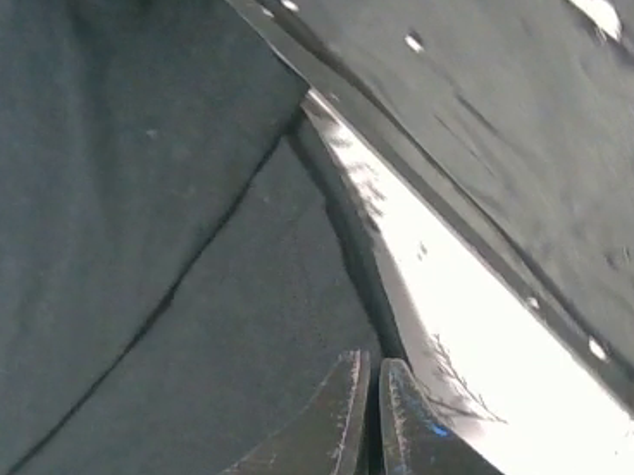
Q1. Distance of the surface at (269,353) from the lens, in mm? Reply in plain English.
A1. Depth: 226 millimetres.

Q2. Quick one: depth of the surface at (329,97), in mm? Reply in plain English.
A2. I'd say 232 millimetres.

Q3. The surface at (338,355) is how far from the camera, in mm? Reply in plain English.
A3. It's about 214 millimetres away.

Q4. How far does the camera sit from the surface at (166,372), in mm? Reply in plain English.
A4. Depth: 247 millimetres.

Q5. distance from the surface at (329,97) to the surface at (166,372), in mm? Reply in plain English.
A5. ~113 millimetres

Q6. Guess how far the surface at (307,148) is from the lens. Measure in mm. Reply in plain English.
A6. The depth is 231 millimetres.

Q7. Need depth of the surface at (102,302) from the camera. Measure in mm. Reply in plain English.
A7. 263 millimetres or so.

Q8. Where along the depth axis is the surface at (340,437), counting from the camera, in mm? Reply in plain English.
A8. 97 millimetres, roughly.

